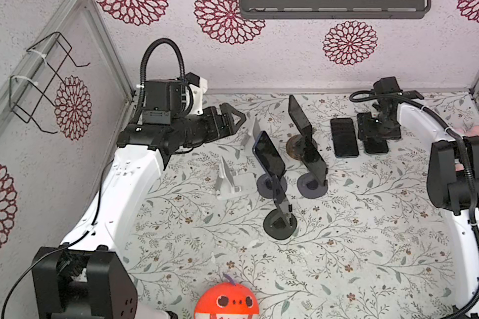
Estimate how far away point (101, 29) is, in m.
1.06
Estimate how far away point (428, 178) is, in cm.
70.8
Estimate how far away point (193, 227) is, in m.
0.94
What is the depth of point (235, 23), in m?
1.09
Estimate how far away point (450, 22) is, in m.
1.09
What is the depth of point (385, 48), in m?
1.17
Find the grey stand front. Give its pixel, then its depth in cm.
(278, 224), 91.4 cm
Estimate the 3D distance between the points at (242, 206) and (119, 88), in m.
0.61
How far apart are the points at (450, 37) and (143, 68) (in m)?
0.92
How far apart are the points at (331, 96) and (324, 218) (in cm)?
44.3
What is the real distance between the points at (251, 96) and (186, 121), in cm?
54.4
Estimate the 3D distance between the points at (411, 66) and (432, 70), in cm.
7.8
